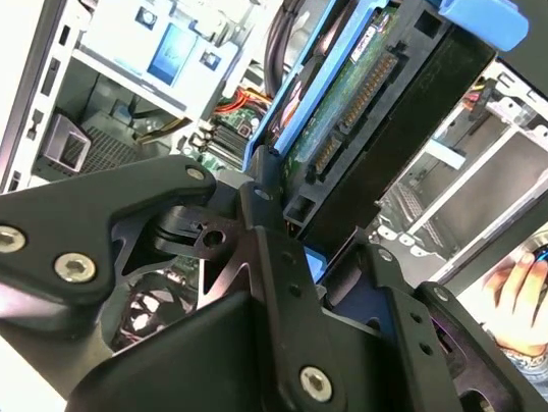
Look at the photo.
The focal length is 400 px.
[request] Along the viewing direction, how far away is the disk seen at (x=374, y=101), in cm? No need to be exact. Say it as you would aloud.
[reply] twelve centimetres
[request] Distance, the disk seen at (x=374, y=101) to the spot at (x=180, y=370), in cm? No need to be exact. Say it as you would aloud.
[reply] nine centimetres
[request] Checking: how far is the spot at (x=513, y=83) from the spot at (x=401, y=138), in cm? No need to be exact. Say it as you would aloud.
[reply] eighteen centimetres
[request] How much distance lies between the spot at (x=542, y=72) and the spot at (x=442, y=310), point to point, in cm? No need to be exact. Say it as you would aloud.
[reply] twenty centimetres
